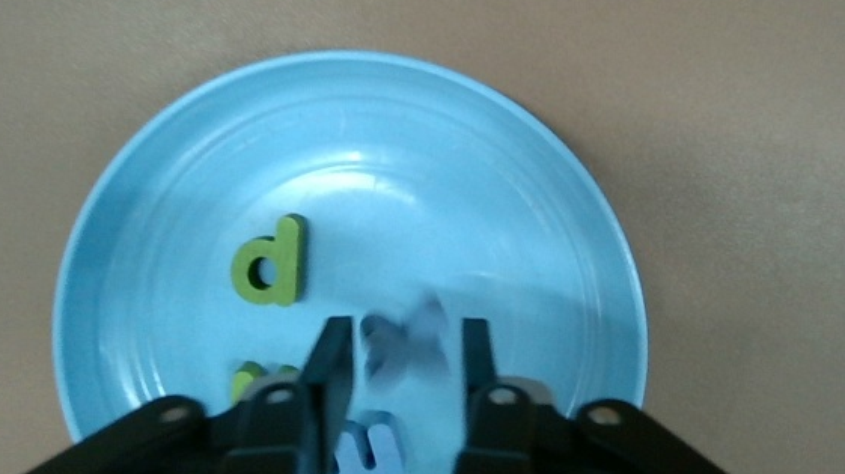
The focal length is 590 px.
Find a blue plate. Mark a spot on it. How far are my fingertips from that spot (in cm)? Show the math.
Where the fingertips would meet: at (404, 373), depth ≈ 16.4 cm
Blue plate: at (434, 191), depth ≈ 21.2 cm
Forward = object depth - fingertip depth = 21.2 - 16.4 = 4.8 cm
Right of the fingertips ≈ 0.8 cm
Down from the fingertips ≈ -4.8 cm
Straight-line distance = sqrt(forward^2 + right^2 + down^2) = sqrt(4.8^2 + 0.8^2 + (-4.8)^2) = 6.8 cm
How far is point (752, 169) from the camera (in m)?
0.214
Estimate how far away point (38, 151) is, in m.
0.220
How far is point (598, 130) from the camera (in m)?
0.214
